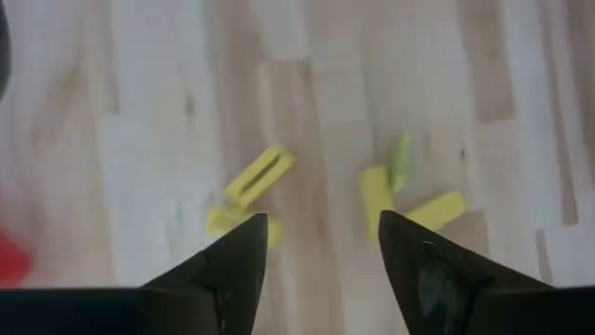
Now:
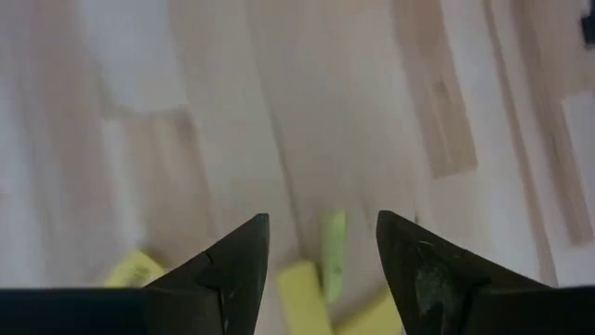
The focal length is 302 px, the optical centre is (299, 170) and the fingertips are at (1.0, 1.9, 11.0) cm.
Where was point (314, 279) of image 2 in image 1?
[385, 177]
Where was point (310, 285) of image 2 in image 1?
[381, 180]
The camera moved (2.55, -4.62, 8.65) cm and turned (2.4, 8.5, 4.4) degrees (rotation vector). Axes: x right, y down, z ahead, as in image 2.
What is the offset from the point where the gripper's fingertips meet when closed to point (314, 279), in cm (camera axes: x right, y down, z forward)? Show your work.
In image 1: (385, 177)
Lens distortion: small
Without the rotation = (385, 177) rotated by (-2.4, -8.5, -4.4) degrees = (339, 185)
Parallax in y = 185 - 279 = -94 px
Pixels from centre = 185 - 170 = 15 px
Depth = (focal length · move down - pixels from centre · move ahead) / parallax = (302 · (-4.62) - 15 · 8.65) / (-94) = (-1395.24 - 129.75) / (-94) = -1524.99 / (-94) = 16.2 cm
Right of the camera = (x - centre x) · depth / focal length = (314 - 299) · 16.2 / 302 = 0.8 cm
Down from the camera = (y - centre y) · depth / focal length = (279 - 170) · 16.2 / 302 = 5.8 cm
From the fingertips = (right, down, depth) - fingertips = (0.8, 5.8, 16.2) - (1.0, 1.9, 11.0) = (-0.2, 3.9, 5.2) cm
Would closing now pinch that exact spot? no
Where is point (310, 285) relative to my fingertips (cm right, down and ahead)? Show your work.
In image 1: (381, 180)
Lens distortion: small
Without the rotation = (381, 180) rotated by (-2.4, -8.5, -4.4) degrees = (336, 188)
Parallax in y = 188 - 285 = -97 px
Pixels from centre = 188 - 170 = 18 px
Depth = (focal length · move down - pixels from centre · move ahead) / parallax = (302 · (-4.62) - 18 · 8.65) / (-97) = (-1395.24 - 155.7) / (-97) = -1550.94 / (-97) = 16.0 cm
Right of the camera = (x - centre x) · depth / focal length = (310 - 299) · 16.0 / 302 = 0.6 cm
Down from the camera = (y - centre y) · depth / focal length = (285 - 170) · 16.0 / 302 = 6.1 cm
From the fingertips = (right, down, depth) - fingertips = (0.6, 6.1, 16.0) - (1.0, 1.9, 11.0) = (-0.4, 4.2, 5.0) cm
Would closing now pinch that exact spot? no
